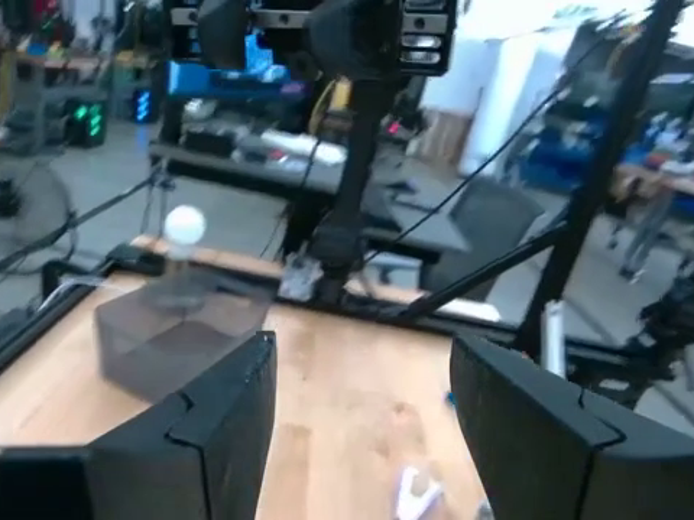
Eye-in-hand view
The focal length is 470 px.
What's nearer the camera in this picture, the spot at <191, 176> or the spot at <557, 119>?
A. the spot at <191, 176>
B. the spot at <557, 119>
A
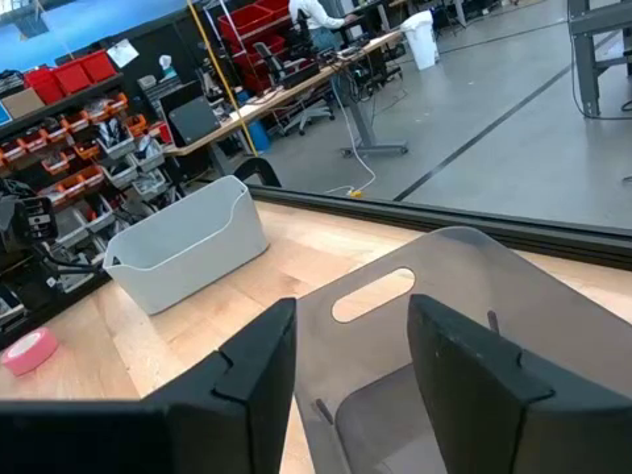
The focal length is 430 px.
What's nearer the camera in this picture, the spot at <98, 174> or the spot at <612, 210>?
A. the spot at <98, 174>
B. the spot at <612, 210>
B
